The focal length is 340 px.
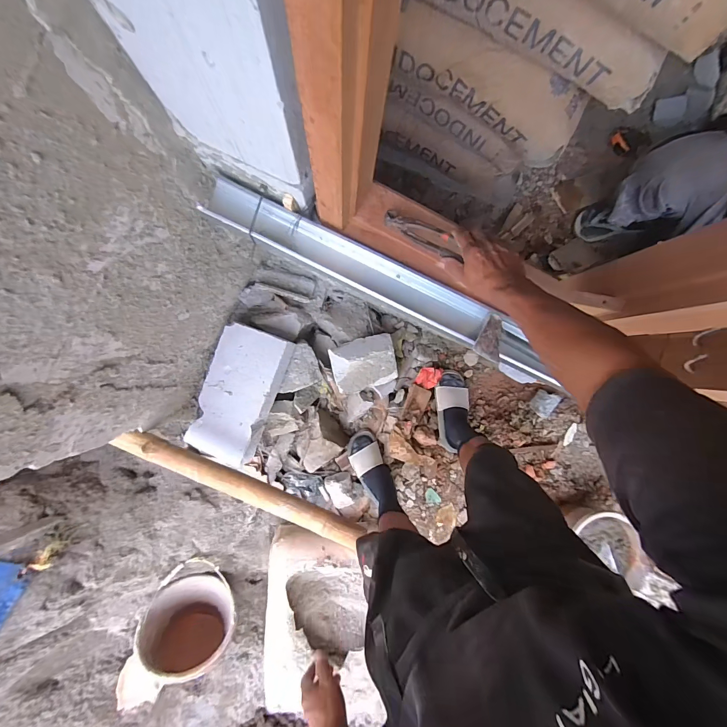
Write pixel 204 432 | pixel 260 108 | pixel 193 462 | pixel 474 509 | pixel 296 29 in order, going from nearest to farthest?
pixel 296 29, pixel 260 108, pixel 474 509, pixel 193 462, pixel 204 432

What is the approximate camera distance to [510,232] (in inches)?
42.81

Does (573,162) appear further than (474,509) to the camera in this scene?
Yes

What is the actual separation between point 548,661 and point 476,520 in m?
0.396

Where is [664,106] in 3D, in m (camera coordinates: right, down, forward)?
(0.998, -0.850, 1.133)

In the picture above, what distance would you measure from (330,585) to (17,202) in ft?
4.207

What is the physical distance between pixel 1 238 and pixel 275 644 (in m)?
1.295

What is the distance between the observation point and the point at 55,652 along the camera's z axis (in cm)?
102.1

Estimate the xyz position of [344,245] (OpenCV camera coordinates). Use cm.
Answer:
(-3.5, -21.5, 62.6)

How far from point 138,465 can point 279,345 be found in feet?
1.957

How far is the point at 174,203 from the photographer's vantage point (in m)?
0.600

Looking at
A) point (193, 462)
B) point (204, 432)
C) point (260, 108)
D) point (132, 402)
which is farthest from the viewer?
point (204, 432)

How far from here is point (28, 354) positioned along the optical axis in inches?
18.27

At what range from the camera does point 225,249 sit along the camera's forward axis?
852mm

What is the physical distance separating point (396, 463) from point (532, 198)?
0.996 m

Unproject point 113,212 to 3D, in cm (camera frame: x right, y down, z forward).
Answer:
(-35.5, -21.4, 48.5)

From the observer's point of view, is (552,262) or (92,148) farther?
(552,262)

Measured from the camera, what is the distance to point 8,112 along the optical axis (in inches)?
12.73

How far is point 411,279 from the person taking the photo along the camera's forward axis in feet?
2.072

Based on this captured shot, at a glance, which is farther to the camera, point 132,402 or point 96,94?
point 132,402

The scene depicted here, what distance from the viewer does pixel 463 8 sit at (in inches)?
23.33

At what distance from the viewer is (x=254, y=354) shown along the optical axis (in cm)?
97.0

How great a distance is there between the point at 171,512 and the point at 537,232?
145.4cm
